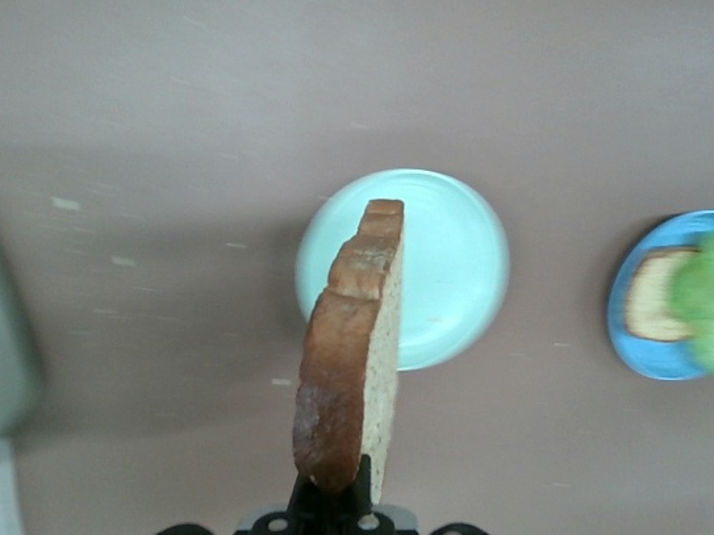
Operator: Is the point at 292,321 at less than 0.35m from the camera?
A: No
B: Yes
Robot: A: No
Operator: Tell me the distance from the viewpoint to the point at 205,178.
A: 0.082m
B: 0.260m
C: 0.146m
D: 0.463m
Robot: D: 0.463m
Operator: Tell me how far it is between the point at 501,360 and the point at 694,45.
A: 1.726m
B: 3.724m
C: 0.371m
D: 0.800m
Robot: C: 0.371m
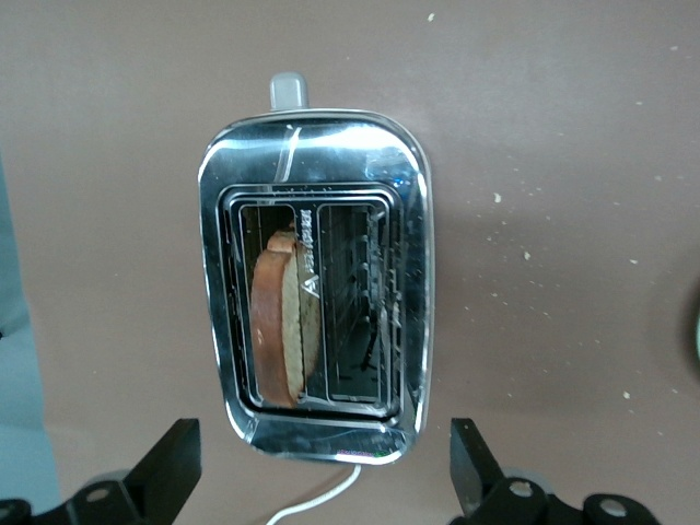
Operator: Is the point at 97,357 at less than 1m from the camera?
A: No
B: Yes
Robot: B: Yes
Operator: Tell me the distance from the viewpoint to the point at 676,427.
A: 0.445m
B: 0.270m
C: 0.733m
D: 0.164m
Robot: A: 0.445m
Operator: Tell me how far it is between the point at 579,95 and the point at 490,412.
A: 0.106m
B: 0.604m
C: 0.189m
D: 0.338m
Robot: D: 0.338m
